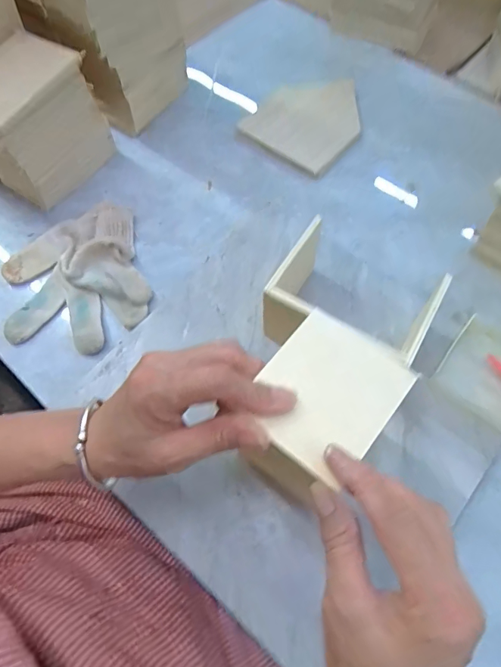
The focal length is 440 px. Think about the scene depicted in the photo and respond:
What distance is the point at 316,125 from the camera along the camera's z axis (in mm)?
502

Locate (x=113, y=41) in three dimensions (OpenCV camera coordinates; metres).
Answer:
(-0.136, -0.291, 0.437)

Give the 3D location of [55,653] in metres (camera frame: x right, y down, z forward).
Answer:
(-0.124, 0.204, 0.279)

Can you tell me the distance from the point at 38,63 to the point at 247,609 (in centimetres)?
48.6

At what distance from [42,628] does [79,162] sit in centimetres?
42.4

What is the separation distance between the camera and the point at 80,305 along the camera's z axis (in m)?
0.418

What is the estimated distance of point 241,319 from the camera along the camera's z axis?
1.323 ft

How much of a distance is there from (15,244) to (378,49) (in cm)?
50.3

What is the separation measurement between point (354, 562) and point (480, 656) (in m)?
0.180

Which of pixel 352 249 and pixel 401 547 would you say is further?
pixel 352 249

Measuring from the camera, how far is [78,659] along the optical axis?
281 mm

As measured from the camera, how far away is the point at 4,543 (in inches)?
13.41

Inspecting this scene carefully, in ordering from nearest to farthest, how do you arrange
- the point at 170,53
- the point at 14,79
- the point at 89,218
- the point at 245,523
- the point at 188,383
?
1. the point at 188,383
2. the point at 245,523
3. the point at 14,79
4. the point at 89,218
5. the point at 170,53

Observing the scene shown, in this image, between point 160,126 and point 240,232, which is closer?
point 240,232

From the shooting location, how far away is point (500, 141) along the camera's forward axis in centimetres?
50.5

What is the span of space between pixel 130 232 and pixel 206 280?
105 millimetres

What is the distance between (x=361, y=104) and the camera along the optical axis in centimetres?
51.6

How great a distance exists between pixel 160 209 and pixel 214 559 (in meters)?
0.346

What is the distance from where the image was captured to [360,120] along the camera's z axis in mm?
508

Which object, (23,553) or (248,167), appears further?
(248,167)

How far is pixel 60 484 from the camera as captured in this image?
0.390 metres

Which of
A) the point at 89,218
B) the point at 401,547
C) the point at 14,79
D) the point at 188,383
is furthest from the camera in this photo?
the point at 89,218

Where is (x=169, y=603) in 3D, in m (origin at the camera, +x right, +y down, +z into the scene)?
(-0.063, 0.212, 0.343)
